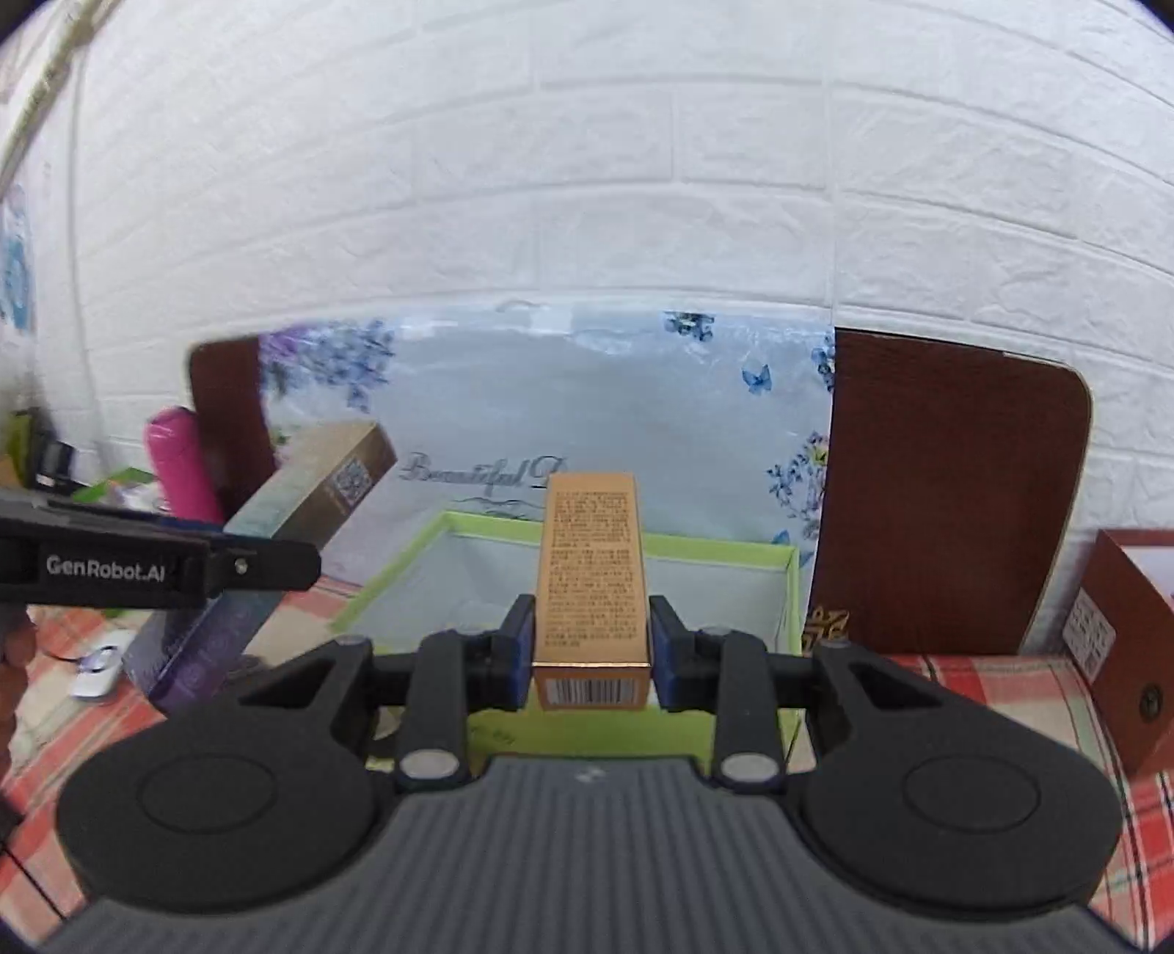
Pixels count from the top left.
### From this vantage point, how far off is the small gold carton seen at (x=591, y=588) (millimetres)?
The camera is 137 millimetres from the small gold carton seen at (x=591, y=588).

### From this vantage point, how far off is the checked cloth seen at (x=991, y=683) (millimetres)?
The camera is 310 millimetres from the checked cloth seen at (x=991, y=683).

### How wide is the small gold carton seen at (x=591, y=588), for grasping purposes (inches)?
Looks like 1.1 inches.

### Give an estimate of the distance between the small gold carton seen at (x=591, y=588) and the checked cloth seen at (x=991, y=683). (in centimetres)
About 37.7 centimetres.

